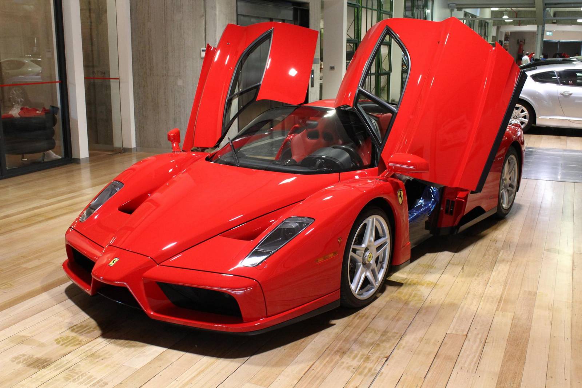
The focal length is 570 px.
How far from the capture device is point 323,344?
9.70 ft

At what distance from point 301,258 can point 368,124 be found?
1.33 metres

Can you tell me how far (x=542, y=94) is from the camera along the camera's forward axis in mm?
10891

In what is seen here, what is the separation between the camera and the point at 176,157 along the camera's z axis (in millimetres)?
4254

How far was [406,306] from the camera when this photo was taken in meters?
3.43

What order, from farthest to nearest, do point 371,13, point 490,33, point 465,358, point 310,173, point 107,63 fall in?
point 490,33 → point 371,13 → point 107,63 → point 310,173 → point 465,358

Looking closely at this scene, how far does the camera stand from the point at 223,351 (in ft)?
9.40

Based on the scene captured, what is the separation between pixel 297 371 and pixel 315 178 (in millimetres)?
1222

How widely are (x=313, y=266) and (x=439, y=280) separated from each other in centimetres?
134

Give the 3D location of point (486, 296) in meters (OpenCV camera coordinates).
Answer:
(1.24, 0.65, 3.61)

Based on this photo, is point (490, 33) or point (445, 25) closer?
point (445, 25)

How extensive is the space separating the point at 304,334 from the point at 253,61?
291 inches

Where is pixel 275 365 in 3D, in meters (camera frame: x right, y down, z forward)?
(-0.08, 0.83, 2.74)

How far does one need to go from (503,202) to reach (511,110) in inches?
58.4

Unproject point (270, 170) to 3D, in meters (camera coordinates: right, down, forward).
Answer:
(-0.13, -0.15, 3.57)

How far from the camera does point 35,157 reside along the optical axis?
7824mm

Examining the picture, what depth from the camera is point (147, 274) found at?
2.77 m

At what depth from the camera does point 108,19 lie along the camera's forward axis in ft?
30.0

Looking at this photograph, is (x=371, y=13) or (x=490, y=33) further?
(x=490, y=33)

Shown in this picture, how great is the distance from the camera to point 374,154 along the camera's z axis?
12.5 feet

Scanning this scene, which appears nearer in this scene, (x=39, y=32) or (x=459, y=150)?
(x=459, y=150)

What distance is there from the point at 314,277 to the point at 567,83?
9656mm

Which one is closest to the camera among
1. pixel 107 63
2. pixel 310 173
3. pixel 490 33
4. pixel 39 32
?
pixel 310 173
